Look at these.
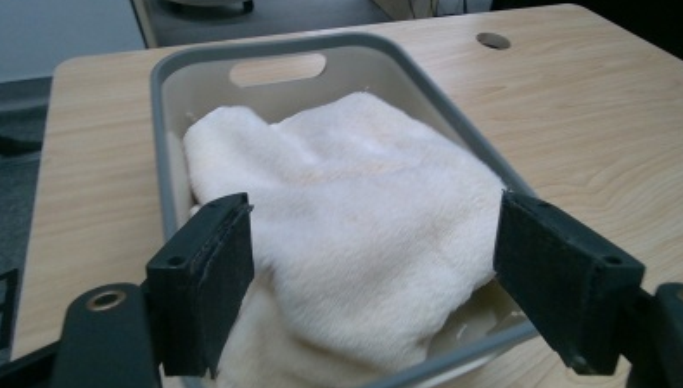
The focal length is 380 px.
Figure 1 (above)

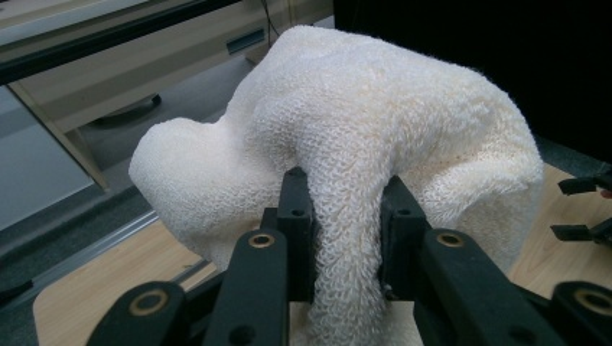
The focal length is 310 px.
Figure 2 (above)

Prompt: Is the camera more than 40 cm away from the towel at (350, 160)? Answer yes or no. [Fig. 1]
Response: No

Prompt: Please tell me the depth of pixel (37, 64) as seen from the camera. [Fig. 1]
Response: 123.6 cm

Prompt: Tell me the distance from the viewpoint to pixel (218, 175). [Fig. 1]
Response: 25.5 cm

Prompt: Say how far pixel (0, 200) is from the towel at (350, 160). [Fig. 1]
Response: 119.4 cm

